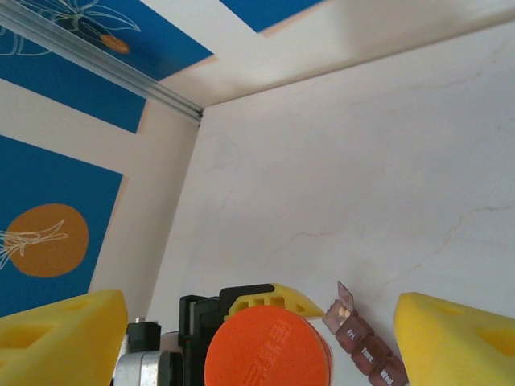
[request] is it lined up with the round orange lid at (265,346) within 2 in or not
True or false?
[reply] True
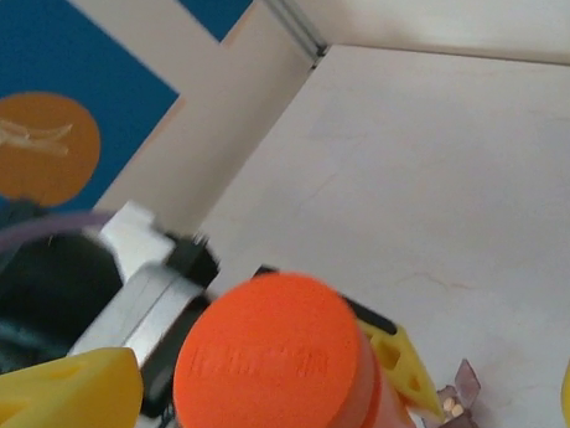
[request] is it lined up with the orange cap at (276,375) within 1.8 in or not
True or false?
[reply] True
